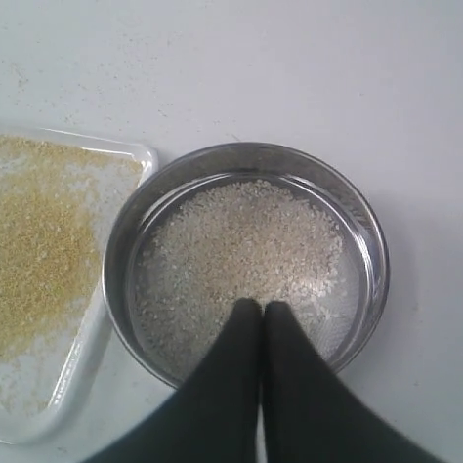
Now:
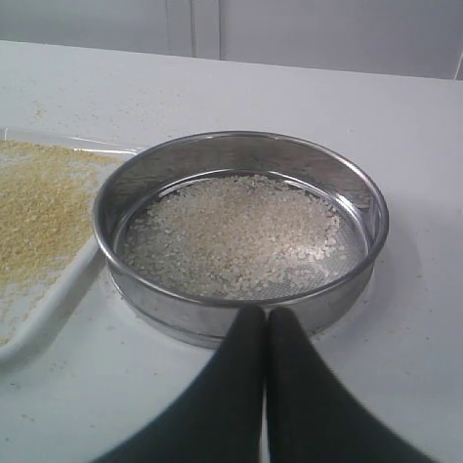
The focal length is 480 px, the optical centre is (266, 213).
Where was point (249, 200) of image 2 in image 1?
[253, 218]
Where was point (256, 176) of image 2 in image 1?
[258, 181]
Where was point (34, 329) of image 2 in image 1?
[68, 393]
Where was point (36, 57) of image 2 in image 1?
out of view
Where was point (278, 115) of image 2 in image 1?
[282, 71]
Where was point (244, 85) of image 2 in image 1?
[243, 18]
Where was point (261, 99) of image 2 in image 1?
[262, 42]
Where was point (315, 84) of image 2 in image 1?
[324, 11]
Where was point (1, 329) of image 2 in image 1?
[39, 391]
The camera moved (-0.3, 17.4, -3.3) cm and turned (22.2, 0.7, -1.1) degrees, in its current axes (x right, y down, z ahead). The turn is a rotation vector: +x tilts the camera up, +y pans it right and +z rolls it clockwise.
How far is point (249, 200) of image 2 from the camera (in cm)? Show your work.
In image 1: (253, 218)
Lens distortion: small
Corrected for the turn = (253, 218) rotated by (-22.2, -0.7, 1.1) degrees = (244, 414)
Disparity in y = 414 − 200 = 214 px
Pixels from centre = 414 − 213 = 201 px
Depth = (focal length × move down − pixels from centre × move ahead) / disparity = (480 × 17.4 − 201 × (-3.3)) / 214 = (8352 − (-663.3)) / 214 = 9015.3 / 214 = 42.1 cm
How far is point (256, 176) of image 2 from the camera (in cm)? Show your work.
In image 1: (258, 181)
Lens distortion: small
Corrected for the turn = (258, 181) rotated by (-22.2, -0.7, 1.1) degrees = (250, 372)
Disparity in y = 372 − 176 = 196 px
Pixels from centre = 372 − 213 = 159 px
Depth = (focal length × move down − pixels from centre × move ahead) / disparity = (480 × 17.4 − 159 × (-3.3)) / 196 = (8352 − (-524.7)) / 196 = 8876.7 / 196 = 45.3 cm
